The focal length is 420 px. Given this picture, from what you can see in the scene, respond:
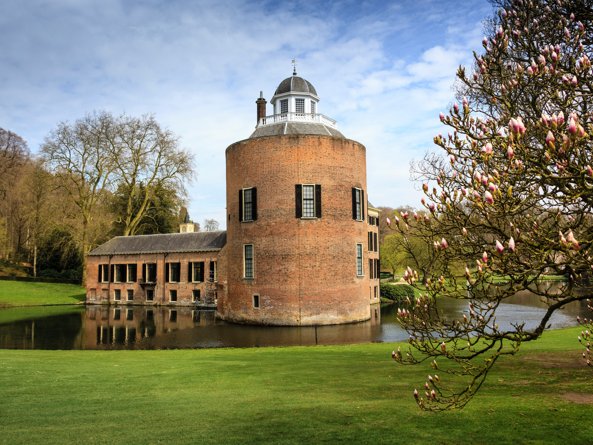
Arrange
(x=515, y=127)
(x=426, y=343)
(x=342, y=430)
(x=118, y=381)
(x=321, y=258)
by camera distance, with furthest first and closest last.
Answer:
(x=321, y=258)
(x=118, y=381)
(x=342, y=430)
(x=426, y=343)
(x=515, y=127)

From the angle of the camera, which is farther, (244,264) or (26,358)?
(244,264)

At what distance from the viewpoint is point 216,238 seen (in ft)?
112

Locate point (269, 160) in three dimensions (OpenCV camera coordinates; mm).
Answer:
(-1478, -3405, 23445)

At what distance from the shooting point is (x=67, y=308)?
1332 inches

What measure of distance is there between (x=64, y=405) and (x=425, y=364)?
820cm

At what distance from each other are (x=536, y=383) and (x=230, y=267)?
19.1m

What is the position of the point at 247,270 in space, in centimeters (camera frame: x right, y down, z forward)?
(-279, 276, 2417)

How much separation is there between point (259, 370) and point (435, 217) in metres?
7.74

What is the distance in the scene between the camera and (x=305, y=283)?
22701 millimetres

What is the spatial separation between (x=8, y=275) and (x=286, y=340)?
3786 centimetres

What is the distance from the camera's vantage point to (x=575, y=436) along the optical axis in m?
5.34

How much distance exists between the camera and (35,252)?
45.8m

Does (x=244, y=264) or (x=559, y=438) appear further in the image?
(x=244, y=264)

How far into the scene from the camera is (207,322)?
24.8 metres

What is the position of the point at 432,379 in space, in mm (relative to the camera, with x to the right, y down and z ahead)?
(1383, 1594, 4302)

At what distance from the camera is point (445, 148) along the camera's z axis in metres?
4.83

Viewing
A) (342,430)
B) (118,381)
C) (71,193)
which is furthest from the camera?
(71,193)

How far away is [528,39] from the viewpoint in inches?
237

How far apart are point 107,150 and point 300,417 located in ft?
134

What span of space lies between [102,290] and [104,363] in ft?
94.1

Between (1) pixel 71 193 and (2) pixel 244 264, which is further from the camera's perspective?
(1) pixel 71 193

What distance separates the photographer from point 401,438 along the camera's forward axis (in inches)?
217
